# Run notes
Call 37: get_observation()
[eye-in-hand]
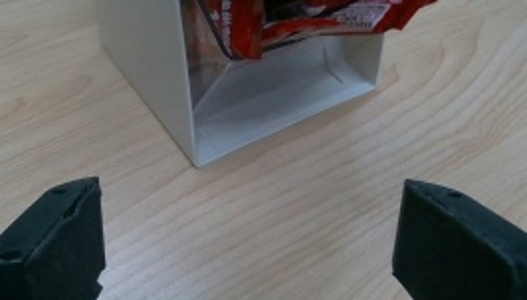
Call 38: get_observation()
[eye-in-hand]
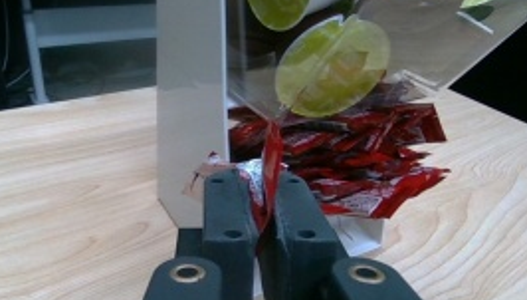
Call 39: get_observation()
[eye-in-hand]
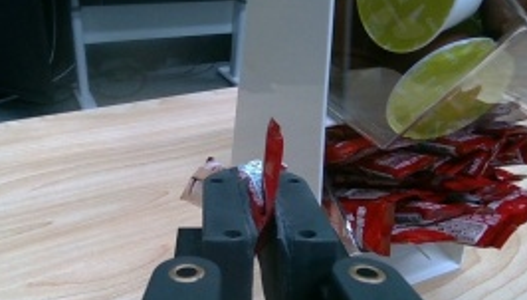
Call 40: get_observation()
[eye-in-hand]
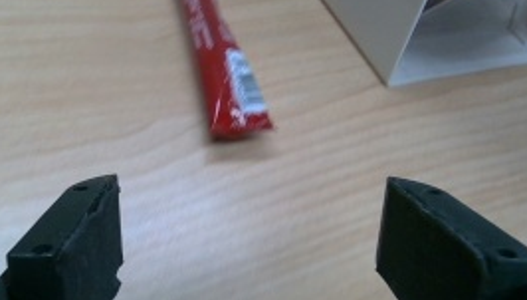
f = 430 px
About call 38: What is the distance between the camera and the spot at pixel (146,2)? It's roughly 1.895 meters from the lens.
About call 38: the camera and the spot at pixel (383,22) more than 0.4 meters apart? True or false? false
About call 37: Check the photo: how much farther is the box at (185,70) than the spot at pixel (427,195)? The gap is 0.101 meters.
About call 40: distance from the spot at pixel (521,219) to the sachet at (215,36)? Around 0.158 meters.
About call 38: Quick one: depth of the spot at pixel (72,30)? The spot at pixel (72,30) sits about 1.628 meters away.
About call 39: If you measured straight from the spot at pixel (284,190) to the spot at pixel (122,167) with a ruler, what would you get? Close to 0.312 meters.
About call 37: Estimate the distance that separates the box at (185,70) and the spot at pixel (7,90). Roughly 0.132 meters in a straight line.
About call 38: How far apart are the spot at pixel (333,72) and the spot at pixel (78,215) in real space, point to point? Somewhere around 0.230 meters.
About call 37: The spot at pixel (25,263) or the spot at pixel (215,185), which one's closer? The closer one is the spot at pixel (25,263).
